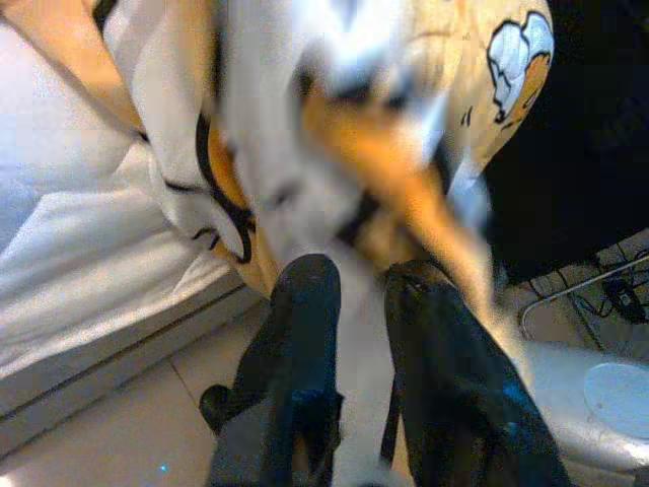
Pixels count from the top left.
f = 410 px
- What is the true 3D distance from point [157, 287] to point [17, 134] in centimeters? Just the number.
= 13
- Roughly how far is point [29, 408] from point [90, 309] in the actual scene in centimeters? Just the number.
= 23
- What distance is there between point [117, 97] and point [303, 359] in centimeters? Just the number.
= 19
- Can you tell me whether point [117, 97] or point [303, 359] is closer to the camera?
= point [303, 359]
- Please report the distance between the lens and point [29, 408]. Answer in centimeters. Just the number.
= 40
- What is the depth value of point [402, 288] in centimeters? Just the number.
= 9
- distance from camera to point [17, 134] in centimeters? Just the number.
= 19
